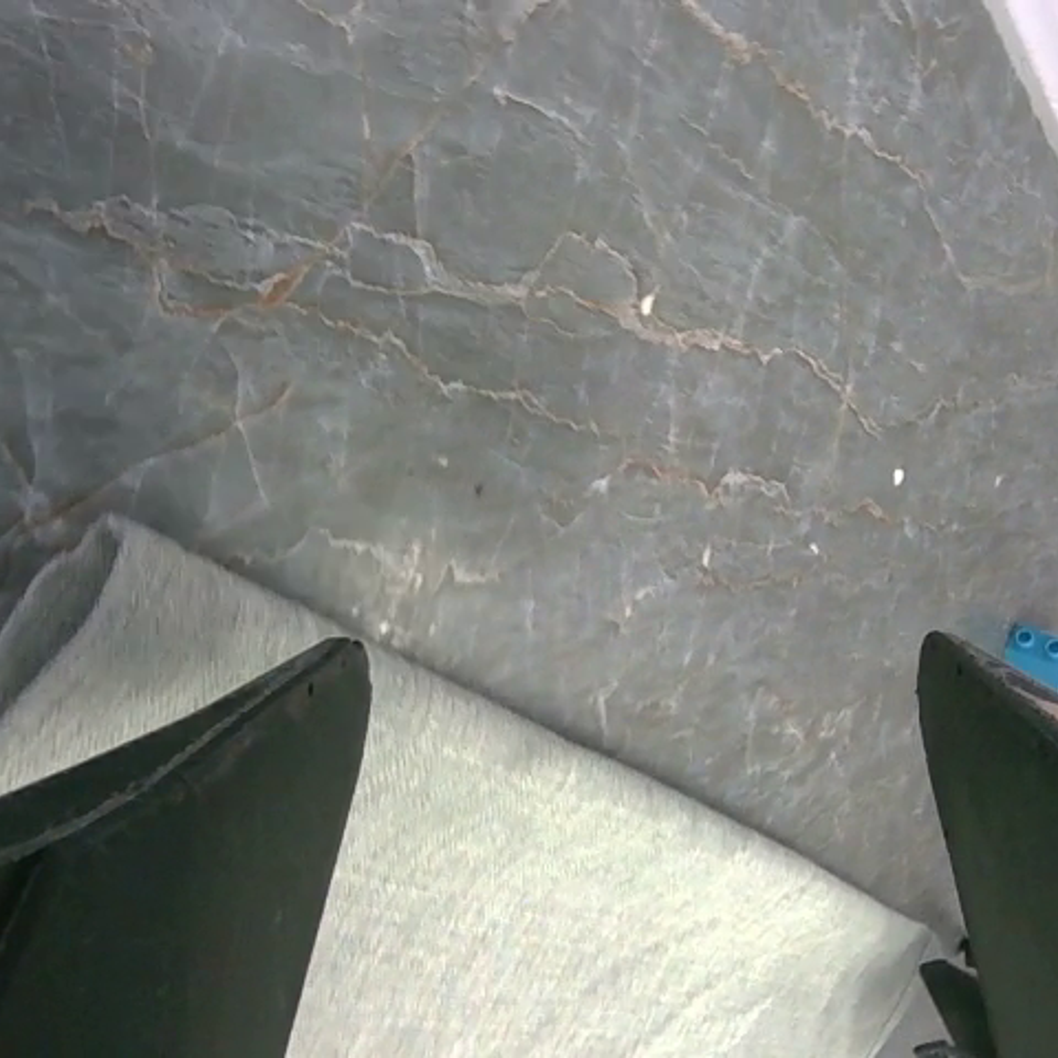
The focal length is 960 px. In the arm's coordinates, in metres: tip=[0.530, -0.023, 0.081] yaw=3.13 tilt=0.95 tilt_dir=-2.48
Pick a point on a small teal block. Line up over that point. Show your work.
Small teal block: at (1041, 649)
Spot straight below the gripper: (382, 546)
Error right in the image ≈ 0.362 m
Error up in the image ≈ -0.157 m
Image right, in the arm's axes = (cos(yaw), sin(yaw)) = (cos(3.13), sin(3.13)) = (-1.000, 0.012)
Image up, in the arm's axes = (-sin(yaw), cos(yaw)) = (-0.012, -1.000)
Move = error right × image right + error up × image up = 0.362 × (-1.000, 0.012) + (-0.157) × (-0.012, -1.000) = (-0.360, 0.161) m
Goal = tip + move = (0.530, -0.023) + (-0.360, 0.161) = (0.170, 0.138) m
Length of the move = √((-0.360)² + 0.161²) = 0.394 m
Lined up before the move (within 0.02 m)? 0.394 ≥ 0.02, so no
